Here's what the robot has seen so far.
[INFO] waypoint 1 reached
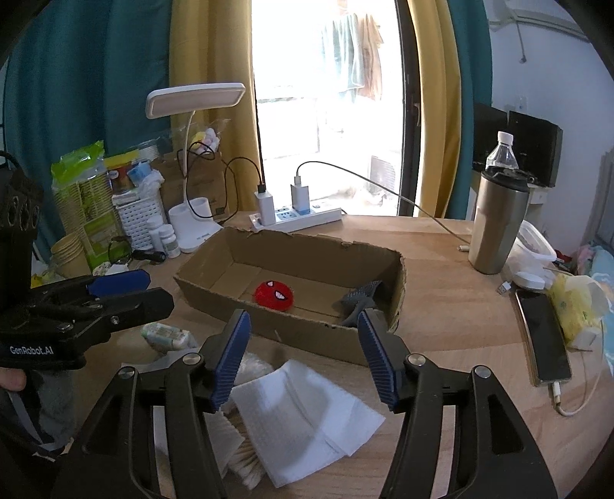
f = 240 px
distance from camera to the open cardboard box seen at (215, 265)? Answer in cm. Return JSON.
{"value_cm": 34.2}
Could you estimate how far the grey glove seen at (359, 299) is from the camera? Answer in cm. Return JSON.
{"value_cm": 26.1}
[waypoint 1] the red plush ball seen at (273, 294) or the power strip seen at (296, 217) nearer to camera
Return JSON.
{"value": "red plush ball"}
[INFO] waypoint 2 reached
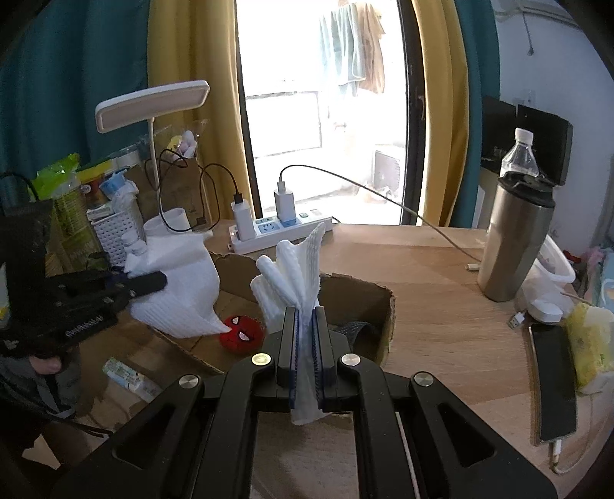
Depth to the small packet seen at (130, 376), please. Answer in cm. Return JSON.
{"value_cm": 16.2}
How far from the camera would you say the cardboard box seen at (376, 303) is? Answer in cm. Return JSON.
{"value_cm": 22.1}
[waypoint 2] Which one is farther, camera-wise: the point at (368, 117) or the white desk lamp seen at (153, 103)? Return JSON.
{"value": "point at (368, 117)"}
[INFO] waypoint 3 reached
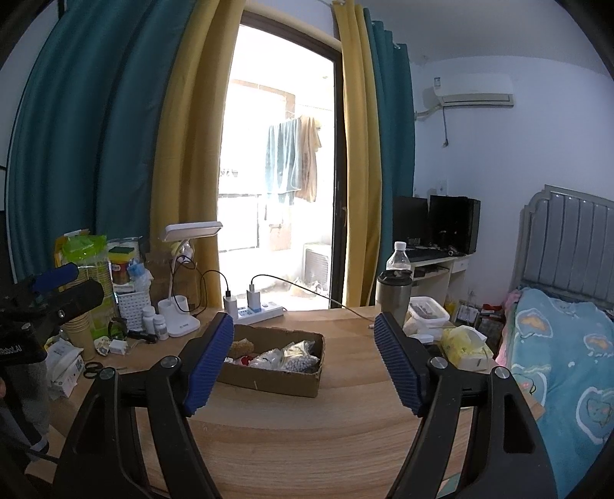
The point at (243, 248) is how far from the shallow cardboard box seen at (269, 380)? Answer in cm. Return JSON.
{"value_cm": 183.7}
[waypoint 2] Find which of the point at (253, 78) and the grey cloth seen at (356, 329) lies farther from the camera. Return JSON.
{"value": "point at (253, 78)"}
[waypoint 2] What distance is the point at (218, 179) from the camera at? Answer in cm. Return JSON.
{"value_cm": 52.0}
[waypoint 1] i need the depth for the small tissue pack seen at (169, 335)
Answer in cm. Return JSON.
{"value_cm": 20.9}
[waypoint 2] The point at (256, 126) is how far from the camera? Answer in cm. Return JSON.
{"value_cm": 167.4}
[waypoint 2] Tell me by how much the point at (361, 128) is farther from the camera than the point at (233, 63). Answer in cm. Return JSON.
{"value_cm": 106.0}
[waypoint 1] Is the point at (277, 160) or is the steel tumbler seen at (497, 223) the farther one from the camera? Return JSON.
{"value": "point at (277, 160)"}
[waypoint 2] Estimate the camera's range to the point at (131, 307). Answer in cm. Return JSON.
{"value_cm": 16.6}
